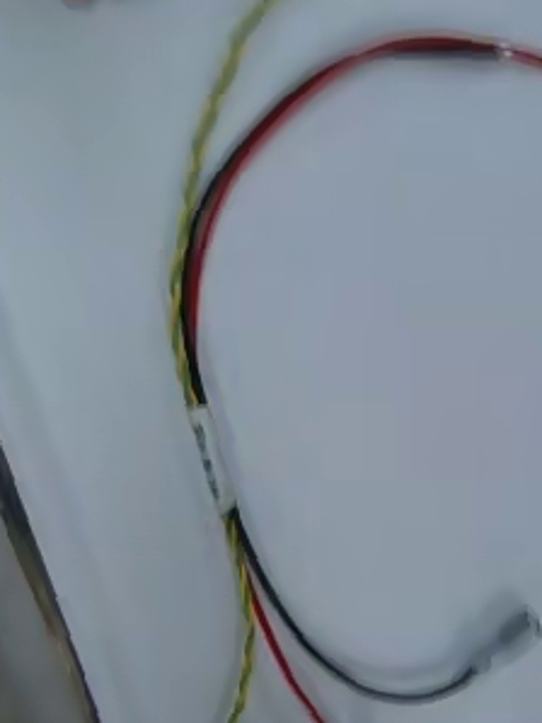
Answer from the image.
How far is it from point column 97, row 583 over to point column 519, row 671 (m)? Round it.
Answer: 0.10m
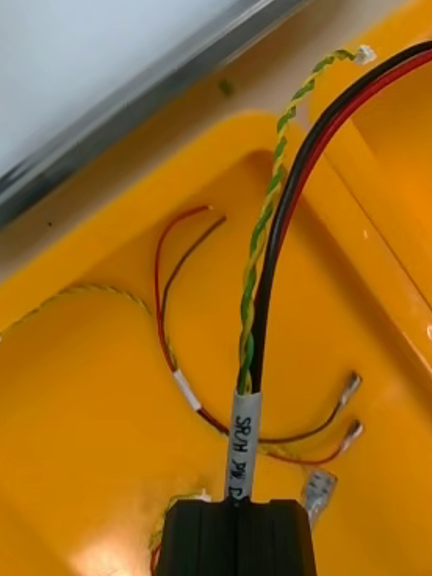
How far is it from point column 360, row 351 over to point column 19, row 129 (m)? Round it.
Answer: 0.20m
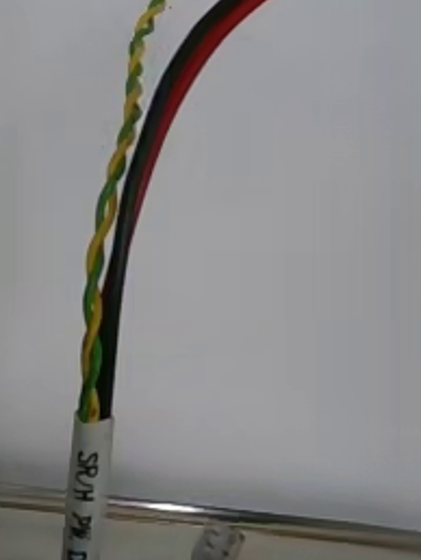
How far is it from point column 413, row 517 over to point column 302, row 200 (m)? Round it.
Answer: 0.10m
